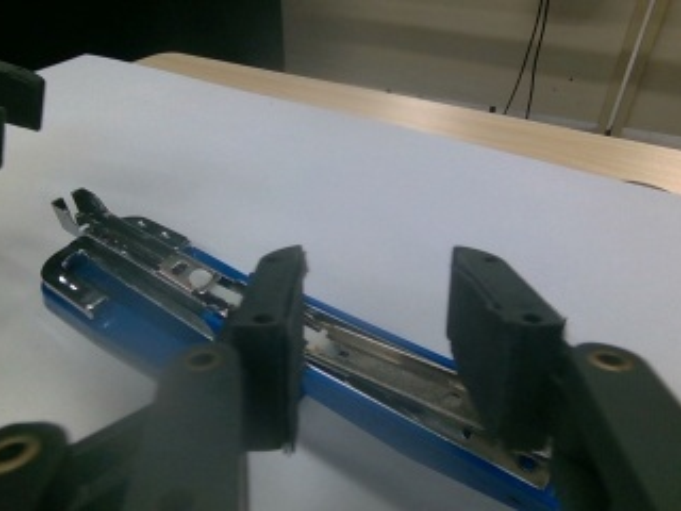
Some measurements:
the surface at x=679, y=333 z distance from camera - 17.3 cm
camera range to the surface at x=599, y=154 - 32.2 cm
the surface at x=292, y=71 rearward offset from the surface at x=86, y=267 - 144.7 cm
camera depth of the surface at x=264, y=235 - 23.4 cm
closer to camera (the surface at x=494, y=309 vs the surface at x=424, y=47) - The surface at x=494, y=309
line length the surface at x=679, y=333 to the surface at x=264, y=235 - 18.0 cm
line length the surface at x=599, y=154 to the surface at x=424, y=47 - 117.5 cm
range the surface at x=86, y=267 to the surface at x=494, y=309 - 17.7 cm
